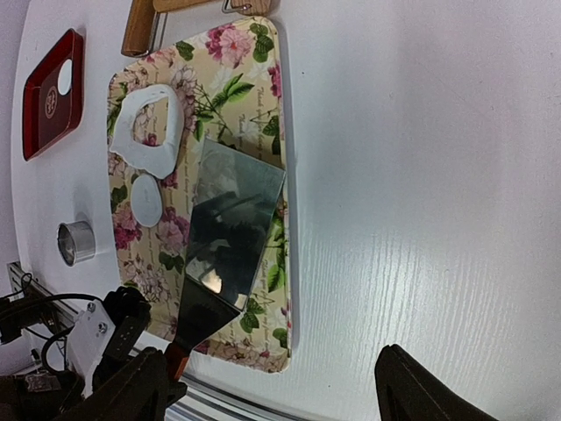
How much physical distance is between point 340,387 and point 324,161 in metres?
0.19

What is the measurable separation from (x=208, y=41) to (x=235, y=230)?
0.535 ft

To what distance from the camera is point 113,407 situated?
54 mm

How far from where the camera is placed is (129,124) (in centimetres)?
28.4

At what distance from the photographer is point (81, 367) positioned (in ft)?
0.61

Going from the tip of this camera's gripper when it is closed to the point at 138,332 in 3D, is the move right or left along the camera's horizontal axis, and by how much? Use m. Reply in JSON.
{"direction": "left", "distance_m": 0.101}

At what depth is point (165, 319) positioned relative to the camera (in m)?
0.31

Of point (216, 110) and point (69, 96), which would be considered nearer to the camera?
point (216, 110)

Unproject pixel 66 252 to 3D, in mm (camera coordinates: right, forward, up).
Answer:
(-290, 350, -57)

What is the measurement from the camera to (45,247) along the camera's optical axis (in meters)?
0.46

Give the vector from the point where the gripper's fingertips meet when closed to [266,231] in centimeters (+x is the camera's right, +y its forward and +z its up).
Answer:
(-0.7, 12.6, 3.7)

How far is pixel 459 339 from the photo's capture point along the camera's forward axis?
0.18m

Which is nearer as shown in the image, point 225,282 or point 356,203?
point 356,203

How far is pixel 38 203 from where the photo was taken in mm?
454

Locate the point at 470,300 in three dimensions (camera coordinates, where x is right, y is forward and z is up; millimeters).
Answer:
(136, 173, -62)

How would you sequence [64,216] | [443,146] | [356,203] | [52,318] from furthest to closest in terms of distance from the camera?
[52,318] > [64,216] > [356,203] > [443,146]

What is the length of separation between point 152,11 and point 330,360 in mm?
373

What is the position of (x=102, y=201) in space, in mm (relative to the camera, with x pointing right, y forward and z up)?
(-216, 338, 13)

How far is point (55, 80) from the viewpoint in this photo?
1.257 ft

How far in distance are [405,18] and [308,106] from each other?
0.320 ft

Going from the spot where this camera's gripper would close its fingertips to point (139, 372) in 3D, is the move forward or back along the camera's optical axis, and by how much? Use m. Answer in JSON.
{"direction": "back", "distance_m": 0.023}

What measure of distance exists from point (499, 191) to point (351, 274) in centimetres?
11.9

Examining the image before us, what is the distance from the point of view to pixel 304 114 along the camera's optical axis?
21.0 cm

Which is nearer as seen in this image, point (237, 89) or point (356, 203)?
point (356, 203)

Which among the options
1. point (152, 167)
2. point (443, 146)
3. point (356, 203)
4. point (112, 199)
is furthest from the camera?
point (112, 199)

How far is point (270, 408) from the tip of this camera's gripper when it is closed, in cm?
22.9

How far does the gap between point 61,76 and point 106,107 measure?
0.15 metres
